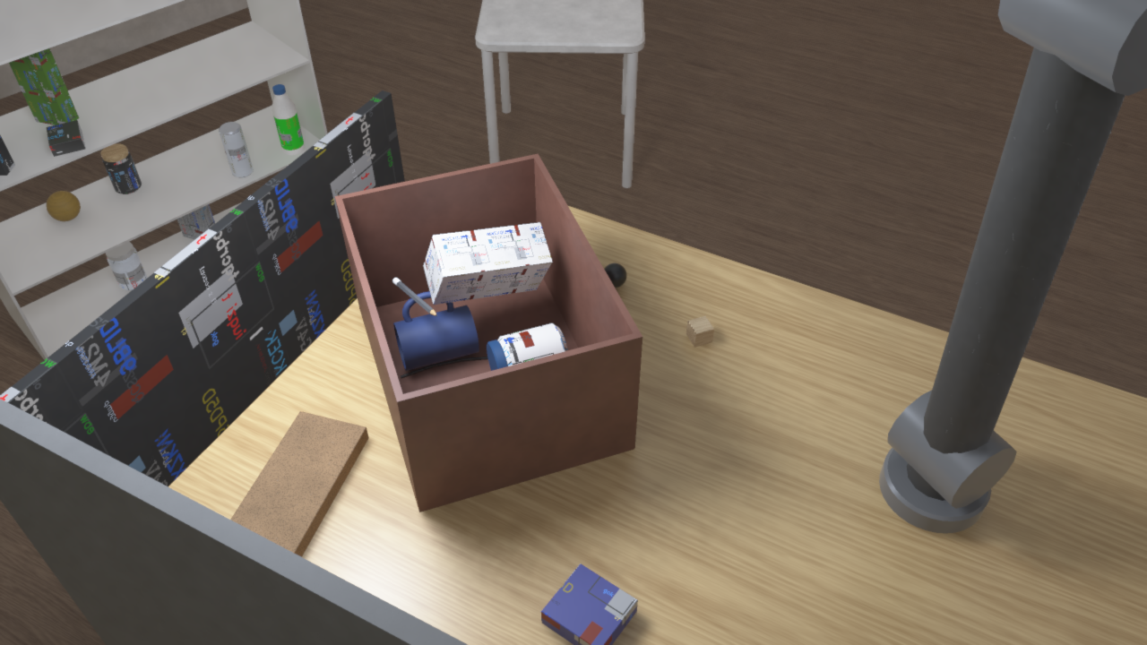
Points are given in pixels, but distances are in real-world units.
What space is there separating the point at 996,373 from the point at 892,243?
167.2 cm

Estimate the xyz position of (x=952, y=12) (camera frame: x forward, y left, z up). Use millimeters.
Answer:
(3552, -1388, 1136)

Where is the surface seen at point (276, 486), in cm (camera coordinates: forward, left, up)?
(124.9, 38.2, -21.1)

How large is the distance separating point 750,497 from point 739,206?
1.603 meters

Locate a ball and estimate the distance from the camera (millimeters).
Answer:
[616,274], 1521 millimeters

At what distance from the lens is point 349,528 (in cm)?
123.5

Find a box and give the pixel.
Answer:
(487, 262)

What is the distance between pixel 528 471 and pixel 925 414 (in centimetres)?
50.2

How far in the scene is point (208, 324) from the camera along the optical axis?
1522 mm

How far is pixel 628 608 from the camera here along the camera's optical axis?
112.4 cm

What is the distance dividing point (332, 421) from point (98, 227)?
1.302 m

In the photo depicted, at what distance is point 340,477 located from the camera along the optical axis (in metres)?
1.268

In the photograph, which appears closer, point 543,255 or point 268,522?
point 268,522

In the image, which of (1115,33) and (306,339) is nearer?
(1115,33)

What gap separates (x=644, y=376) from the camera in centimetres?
141.6

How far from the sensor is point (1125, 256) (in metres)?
2.594

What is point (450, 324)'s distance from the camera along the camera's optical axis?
1.390m

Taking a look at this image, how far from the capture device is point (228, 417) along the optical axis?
64.88 inches

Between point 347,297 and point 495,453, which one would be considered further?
point 347,297
